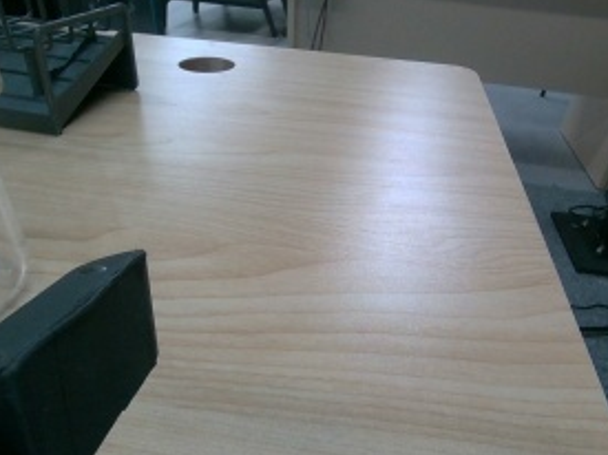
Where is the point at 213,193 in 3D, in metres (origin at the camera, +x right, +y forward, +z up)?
(-0.046, 0.255, 0.018)

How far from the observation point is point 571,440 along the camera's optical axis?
13.9cm

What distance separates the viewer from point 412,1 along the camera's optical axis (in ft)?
4.73

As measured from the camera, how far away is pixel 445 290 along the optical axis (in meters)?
0.20

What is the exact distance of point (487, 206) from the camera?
0.828ft

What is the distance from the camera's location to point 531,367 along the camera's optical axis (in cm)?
16.2

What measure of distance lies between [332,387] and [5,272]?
0.13 meters

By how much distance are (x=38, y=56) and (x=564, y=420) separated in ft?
1.02

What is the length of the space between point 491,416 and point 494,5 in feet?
5.06

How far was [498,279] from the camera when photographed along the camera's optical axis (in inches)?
7.93

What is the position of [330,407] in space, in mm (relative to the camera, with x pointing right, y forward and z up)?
(9, 149, -56)

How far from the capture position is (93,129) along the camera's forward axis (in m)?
0.32

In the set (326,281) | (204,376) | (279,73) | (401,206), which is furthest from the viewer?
(279,73)

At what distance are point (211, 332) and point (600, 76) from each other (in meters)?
1.69

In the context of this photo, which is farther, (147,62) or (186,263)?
(147,62)

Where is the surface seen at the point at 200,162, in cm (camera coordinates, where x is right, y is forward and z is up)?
(-5.9, 28.4, 3.8)

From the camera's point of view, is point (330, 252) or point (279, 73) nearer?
point (330, 252)

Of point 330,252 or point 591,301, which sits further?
point 591,301

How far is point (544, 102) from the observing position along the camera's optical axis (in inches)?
94.37

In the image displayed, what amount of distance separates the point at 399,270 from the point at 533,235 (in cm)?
7.8

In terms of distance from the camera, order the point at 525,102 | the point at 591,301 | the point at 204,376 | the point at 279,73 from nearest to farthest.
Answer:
the point at 204,376
the point at 279,73
the point at 591,301
the point at 525,102

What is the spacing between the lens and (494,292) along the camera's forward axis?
0.19 metres

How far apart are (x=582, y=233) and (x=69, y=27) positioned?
4.643ft
